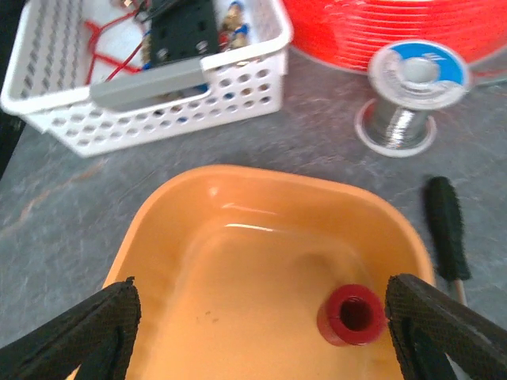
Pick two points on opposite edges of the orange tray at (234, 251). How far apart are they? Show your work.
True size ≈ 16.6 cm
Opposite edges: (109, 272), (432, 272)
Size in the image = 432 - 109 = 323 px
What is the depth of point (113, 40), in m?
0.35
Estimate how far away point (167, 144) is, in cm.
28.0
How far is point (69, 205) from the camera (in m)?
0.26
